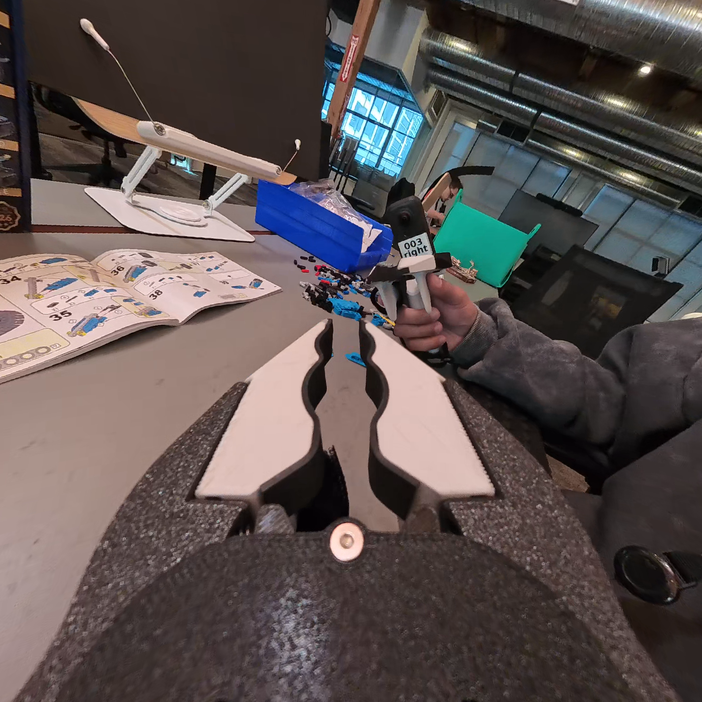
closer to viewer point x=46, y=442 vs point x=624, y=159 - Point x=46, y=442.
sensor-to-point x=222, y=113 distance - 0.42 meters.
camera-to-point x=692, y=35 distance - 2.22 meters.
larger camera distance point x=447, y=231 or point x=354, y=5 - Point x=354, y=5.
point x=347, y=322 depth (from camera) - 0.45 meters.
point x=624, y=159 → point x=447, y=231 length - 5.18 meters.
est. distance point x=354, y=5 to point x=46, y=442 - 6.48 meters.
